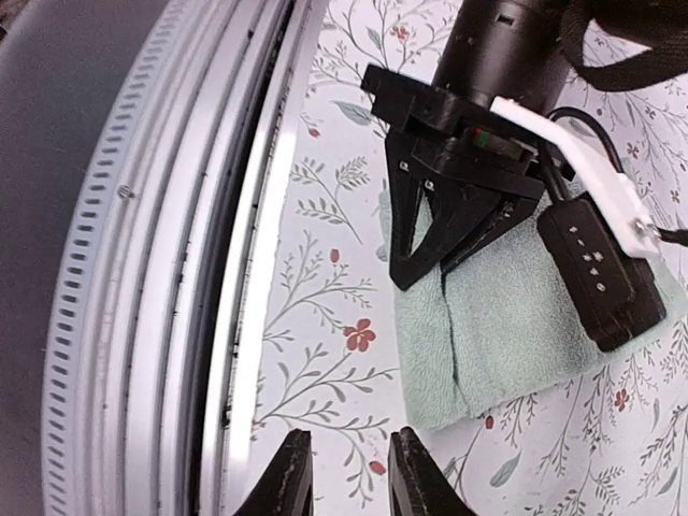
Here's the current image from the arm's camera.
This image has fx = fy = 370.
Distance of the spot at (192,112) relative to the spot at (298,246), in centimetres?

roughly 14 centimetres

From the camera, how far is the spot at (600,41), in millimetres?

roughly 257 millimetres

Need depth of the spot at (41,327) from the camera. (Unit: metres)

roughly 0.21 metres

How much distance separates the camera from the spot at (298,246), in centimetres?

roughly 22 centimetres

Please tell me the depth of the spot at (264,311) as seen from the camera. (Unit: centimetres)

roughly 21 centimetres

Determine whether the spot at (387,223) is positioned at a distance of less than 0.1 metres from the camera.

no

